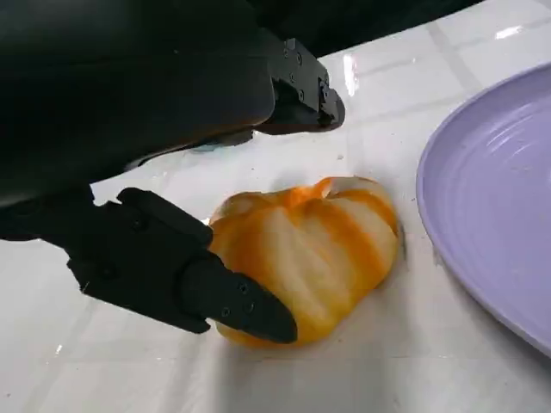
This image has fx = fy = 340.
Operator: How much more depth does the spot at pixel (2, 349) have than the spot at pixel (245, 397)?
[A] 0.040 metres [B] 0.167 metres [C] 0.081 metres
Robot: [C] 0.081 metres
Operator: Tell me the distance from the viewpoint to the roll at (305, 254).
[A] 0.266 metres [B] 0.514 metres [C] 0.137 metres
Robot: [C] 0.137 metres
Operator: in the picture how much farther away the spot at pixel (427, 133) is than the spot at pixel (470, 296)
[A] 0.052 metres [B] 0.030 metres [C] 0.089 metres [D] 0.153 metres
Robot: [C] 0.089 metres
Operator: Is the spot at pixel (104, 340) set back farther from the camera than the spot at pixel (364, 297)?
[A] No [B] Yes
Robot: [B] Yes
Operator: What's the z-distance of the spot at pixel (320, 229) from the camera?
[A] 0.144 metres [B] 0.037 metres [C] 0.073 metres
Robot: [A] 0.144 metres
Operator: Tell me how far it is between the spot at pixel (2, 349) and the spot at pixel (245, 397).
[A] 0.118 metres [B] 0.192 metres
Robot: [B] 0.192 metres
